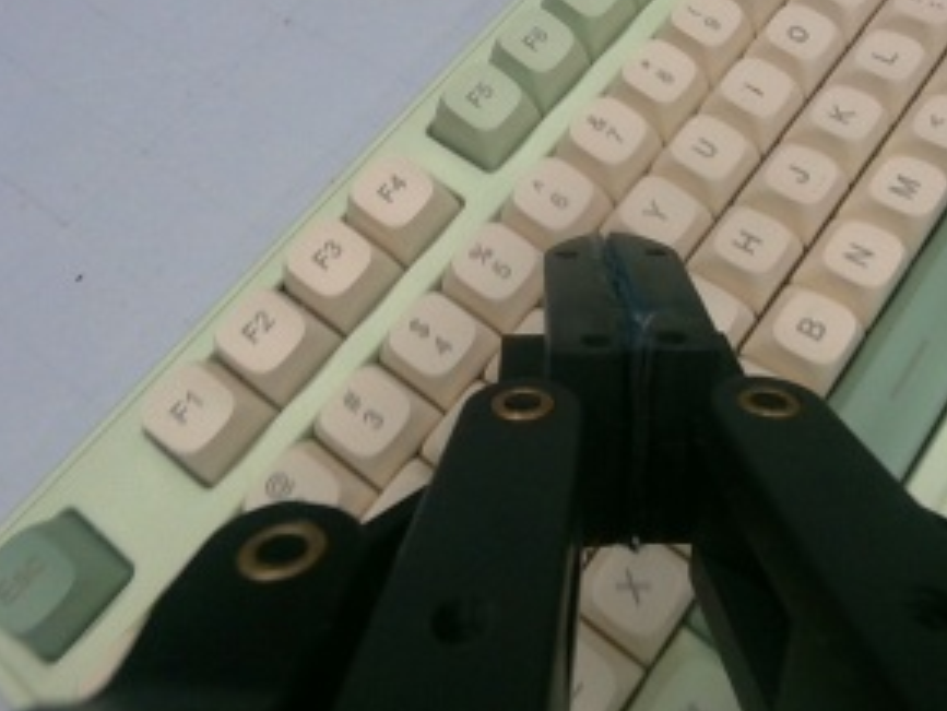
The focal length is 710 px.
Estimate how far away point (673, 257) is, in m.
0.106
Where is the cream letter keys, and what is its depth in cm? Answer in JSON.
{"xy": [765, 234], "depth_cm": 14.0}
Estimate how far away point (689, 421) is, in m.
0.086
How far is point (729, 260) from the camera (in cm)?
13.8
